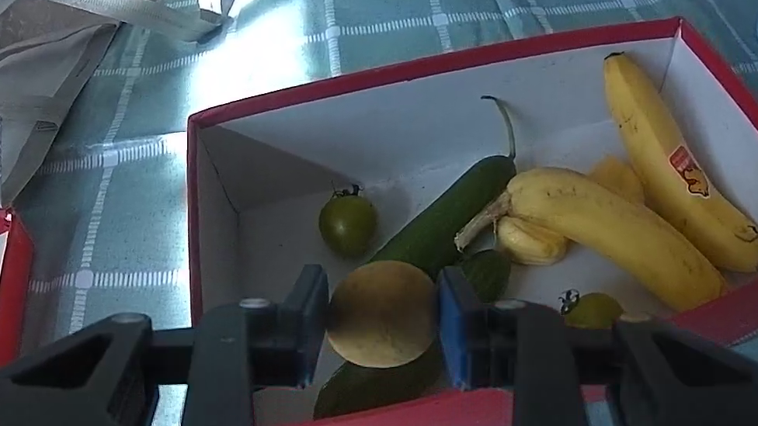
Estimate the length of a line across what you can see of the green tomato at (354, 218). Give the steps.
Physical span ~ 3.6 cm
Endpoints: (324, 242), (373, 204)
Span in the image = sqrt((373 - 324)**2 + (242 - 204)**2) = 62 px
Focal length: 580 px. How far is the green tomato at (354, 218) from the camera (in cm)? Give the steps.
Distance from the camera = focal length * physical span / span in the image = 580 * 3.6 / 62 = 33.7 cm
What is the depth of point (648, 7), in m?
0.48
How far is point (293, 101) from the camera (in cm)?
31.3
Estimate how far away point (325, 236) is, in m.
0.33
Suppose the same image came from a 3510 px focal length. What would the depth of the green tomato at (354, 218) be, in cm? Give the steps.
Distance from the camera = focal length * physical span / span in the image = 3510 * 3.6 / 62 = 203.8 cm
